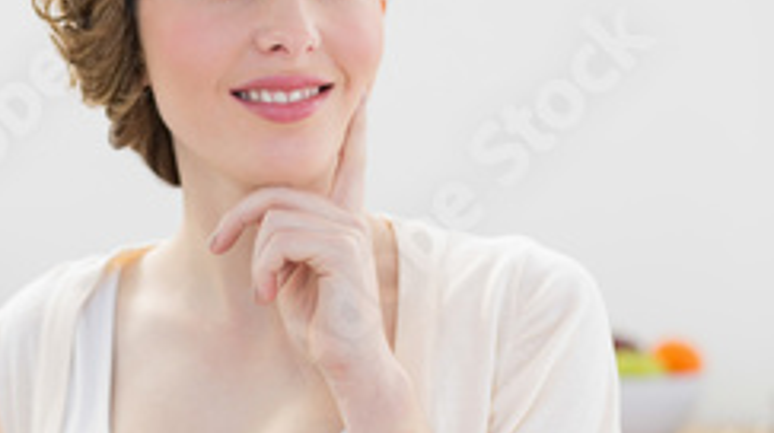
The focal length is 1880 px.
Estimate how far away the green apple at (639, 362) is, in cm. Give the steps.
Edge pixels: (616, 365), (662, 365)
True size ≈ 4.9 cm
Apparent size = 662 - 616 = 46 px
Distance from the camera = focal length · true size / apparent size = 1880 · 4.9 / 46 = 200.3 cm
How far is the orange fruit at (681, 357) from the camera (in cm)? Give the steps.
Edge pixels: (654, 357), (702, 357)
True size ≈ 5.3 cm
Apparent size = 702 - 654 = 48 px
Distance from the camera = focal length · true size / apparent size = 1880 · 5.3 / 48 = 207.6 cm
